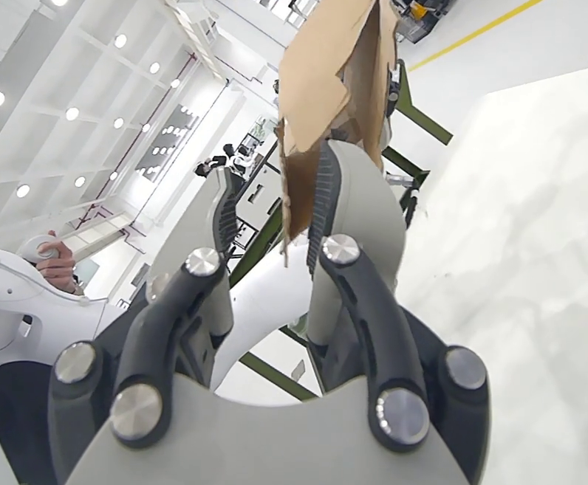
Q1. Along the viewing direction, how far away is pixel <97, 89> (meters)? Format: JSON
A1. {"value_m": 4.504}

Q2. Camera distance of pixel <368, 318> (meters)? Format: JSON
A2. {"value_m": 0.076}

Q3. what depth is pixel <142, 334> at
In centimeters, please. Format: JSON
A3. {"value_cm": 7.4}

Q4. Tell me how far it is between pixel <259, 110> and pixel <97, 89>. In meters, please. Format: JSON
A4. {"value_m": 2.413}

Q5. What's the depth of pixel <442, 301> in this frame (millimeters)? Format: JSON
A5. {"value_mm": 499}

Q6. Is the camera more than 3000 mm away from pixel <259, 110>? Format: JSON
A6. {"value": true}

